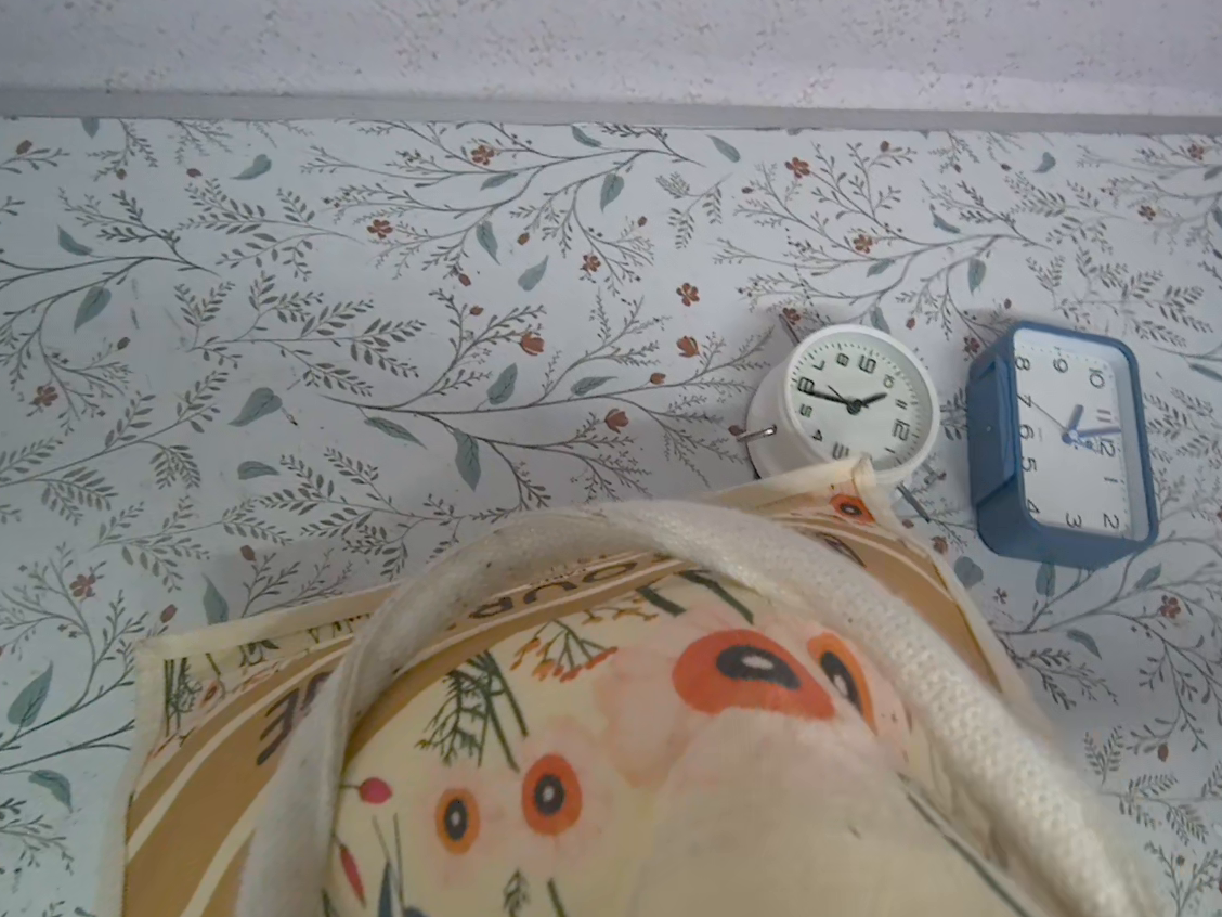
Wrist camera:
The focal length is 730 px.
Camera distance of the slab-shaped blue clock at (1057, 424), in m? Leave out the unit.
0.472

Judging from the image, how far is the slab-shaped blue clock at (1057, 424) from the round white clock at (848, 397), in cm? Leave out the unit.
15.0

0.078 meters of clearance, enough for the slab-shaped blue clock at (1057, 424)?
nope

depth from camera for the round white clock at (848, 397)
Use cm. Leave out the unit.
43.9

